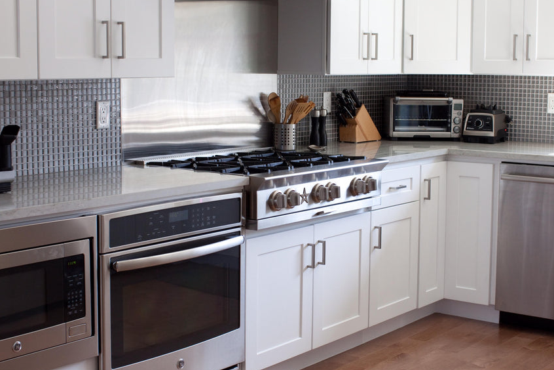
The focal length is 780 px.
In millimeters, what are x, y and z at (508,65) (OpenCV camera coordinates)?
(1254, -647, 4180)

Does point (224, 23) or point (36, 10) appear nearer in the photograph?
point (36, 10)

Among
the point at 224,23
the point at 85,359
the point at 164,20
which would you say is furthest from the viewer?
the point at 224,23

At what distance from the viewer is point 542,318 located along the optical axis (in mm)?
4035

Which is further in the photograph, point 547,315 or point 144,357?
point 547,315

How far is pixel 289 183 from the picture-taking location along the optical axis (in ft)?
9.96

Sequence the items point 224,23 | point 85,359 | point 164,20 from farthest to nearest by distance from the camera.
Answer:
point 224,23 → point 164,20 → point 85,359

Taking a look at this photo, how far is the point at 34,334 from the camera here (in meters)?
2.31

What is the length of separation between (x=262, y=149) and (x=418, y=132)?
1061 mm

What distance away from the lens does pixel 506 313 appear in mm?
4137

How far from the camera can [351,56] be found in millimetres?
3868

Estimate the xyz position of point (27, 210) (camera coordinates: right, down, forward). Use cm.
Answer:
(-71, 7, 224)

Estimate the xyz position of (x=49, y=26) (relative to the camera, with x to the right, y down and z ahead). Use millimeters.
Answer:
(-746, -519, 2568)

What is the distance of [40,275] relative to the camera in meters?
2.31

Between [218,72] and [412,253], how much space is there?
4.35ft

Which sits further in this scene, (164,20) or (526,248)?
(526,248)

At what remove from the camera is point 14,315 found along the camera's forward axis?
2.27m

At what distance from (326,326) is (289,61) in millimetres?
1354

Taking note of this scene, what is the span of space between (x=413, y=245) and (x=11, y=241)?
88.5 inches

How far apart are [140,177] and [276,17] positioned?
56.8 inches

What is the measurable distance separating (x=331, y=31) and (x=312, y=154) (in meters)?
0.62

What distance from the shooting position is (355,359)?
3.61 metres

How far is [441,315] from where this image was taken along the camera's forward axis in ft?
14.1
